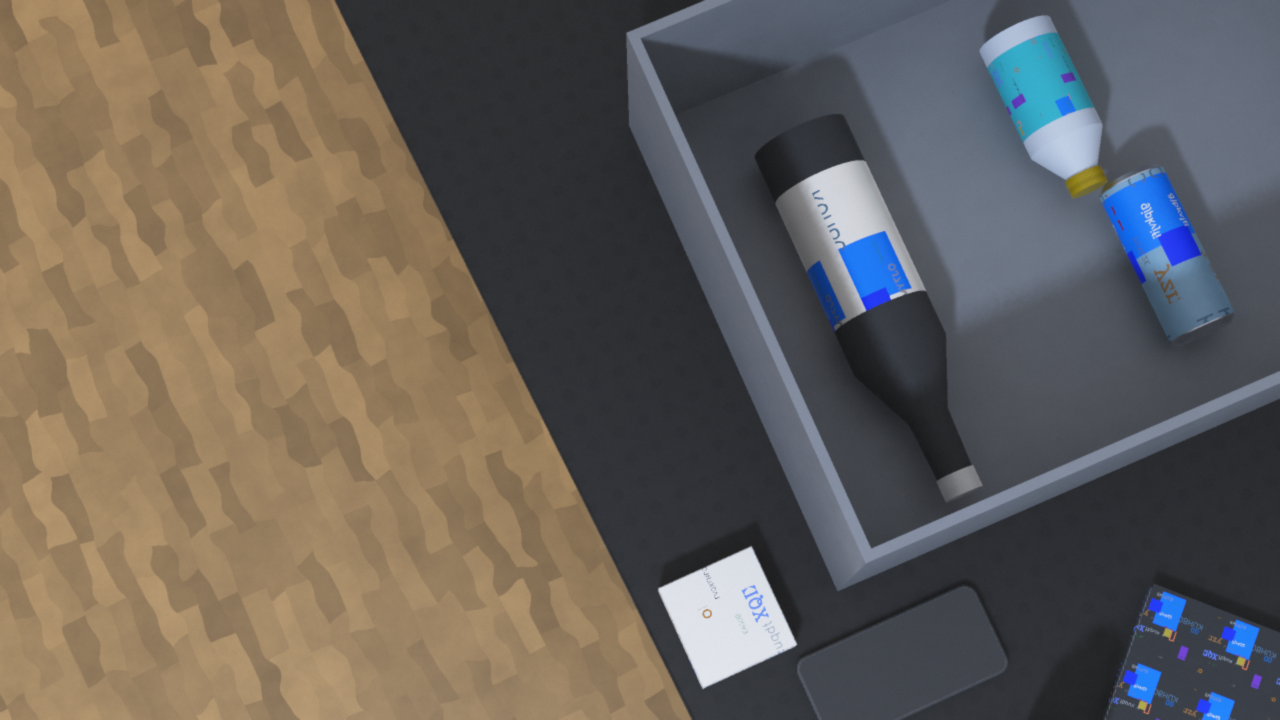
Can you tell how far the bottle seen at <1047, 102> is from the camera (metres)? Number only. 1.67
Along the viewing direction, how far away is the point at <1024, 530> (metres)? Number only. 1.67
Which one is more in the foreground, the point at <464, 703> or the box seen at <727, 617>? box seen at <727, 617>
Find the distance between the can seen at <1166, 255> and the camera. [metres] Number only. 1.66
At what distance from the camera does the point at <1014, 332> appear (metres)? Number only. 1.70
